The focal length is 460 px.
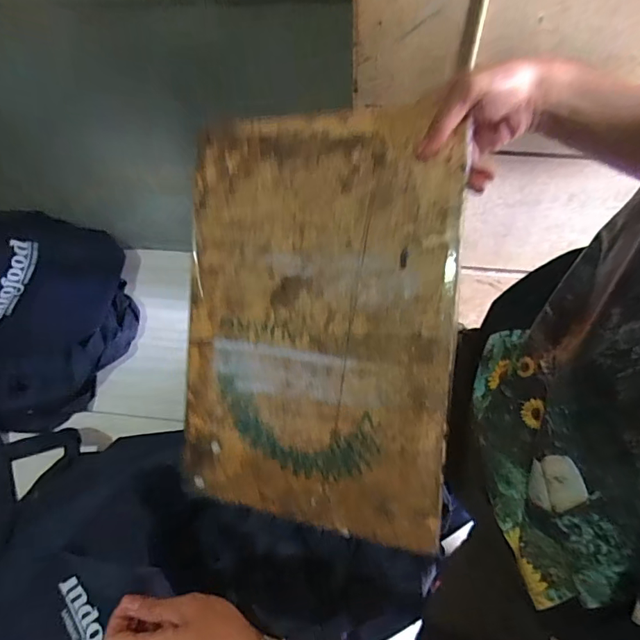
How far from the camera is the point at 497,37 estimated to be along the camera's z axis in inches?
18.15

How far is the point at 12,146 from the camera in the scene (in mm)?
896

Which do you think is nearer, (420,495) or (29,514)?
(420,495)

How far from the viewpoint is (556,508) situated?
324 mm

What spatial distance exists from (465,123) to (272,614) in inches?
24.10

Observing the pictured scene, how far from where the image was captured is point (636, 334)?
0.811 feet

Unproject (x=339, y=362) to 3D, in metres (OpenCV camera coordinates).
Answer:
(0.019, 0.042, 0.445)

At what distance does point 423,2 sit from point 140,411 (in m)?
0.785

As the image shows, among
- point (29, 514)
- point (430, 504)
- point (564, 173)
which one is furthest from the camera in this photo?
point (29, 514)

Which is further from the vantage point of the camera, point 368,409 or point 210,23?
point 210,23

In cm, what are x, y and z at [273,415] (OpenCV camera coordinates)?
(-4.8, 10.0, 47.8)

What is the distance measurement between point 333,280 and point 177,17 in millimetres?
448

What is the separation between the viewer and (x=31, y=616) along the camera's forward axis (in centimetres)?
65.1

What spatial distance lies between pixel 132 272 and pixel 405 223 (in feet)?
2.580

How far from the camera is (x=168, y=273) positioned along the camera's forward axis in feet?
3.452

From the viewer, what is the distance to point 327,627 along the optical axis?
0.587 meters

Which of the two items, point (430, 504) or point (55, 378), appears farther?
point (55, 378)

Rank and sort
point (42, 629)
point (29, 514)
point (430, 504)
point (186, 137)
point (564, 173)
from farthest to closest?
point (186, 137) → point (29, 514) → point (42, 629) → point (564, 173) → point (430, 504)

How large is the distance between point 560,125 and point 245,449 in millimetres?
439

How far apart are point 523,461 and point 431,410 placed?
0.095 metres

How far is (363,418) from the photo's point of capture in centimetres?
43.7

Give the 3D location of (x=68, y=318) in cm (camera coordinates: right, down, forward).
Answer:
(-49.6, -0.2, 92.7)

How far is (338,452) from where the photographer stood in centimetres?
44.6
